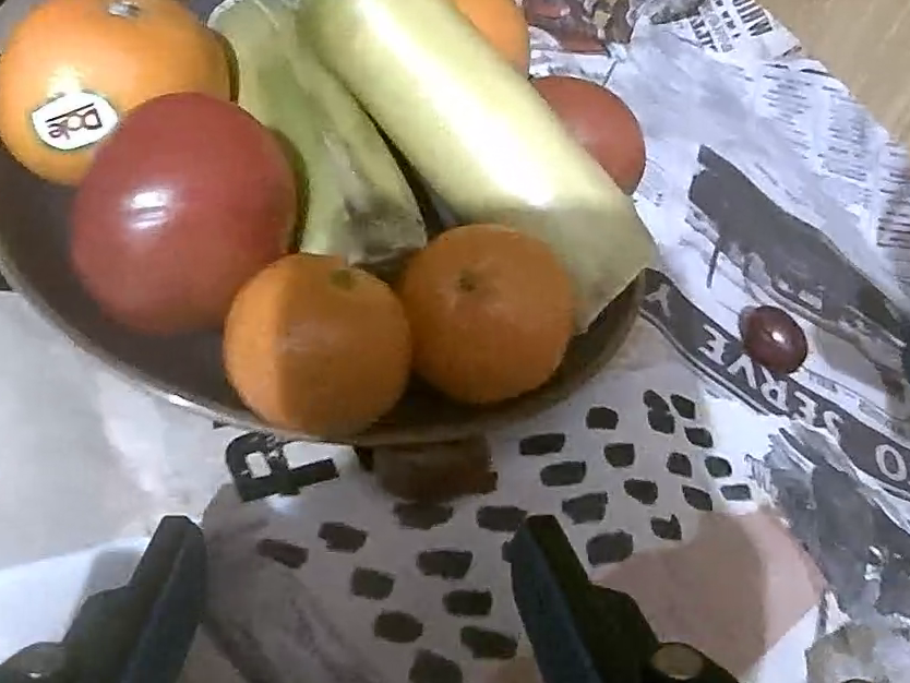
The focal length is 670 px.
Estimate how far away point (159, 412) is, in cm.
14.5
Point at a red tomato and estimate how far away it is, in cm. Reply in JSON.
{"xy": [188, 199], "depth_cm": 11.6}
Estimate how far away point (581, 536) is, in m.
0.147
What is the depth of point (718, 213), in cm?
24.9
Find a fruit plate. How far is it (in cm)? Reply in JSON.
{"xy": [24, 208], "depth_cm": 14.7}
